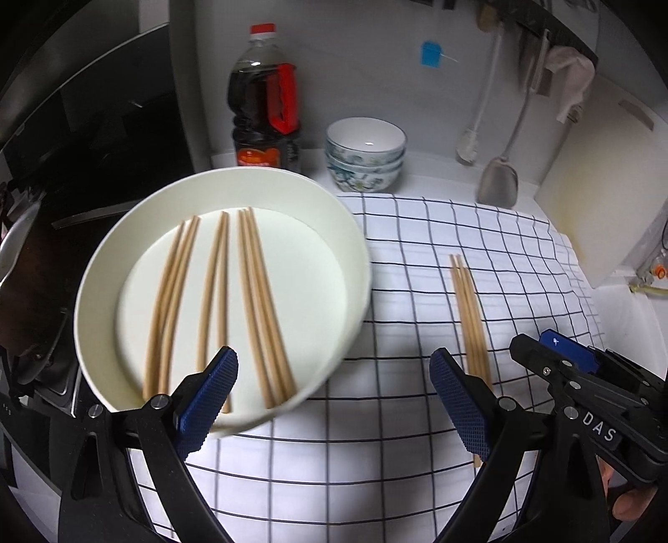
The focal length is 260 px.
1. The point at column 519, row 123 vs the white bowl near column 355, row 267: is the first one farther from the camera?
yes
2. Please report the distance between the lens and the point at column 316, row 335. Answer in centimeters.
~21.9 centimeters
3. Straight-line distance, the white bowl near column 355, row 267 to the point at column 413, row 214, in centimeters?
~17.4 centimeters
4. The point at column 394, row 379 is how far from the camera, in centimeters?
~22.3 centimeters
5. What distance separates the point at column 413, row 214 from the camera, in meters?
~0.343 meters
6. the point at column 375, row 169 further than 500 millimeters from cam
no
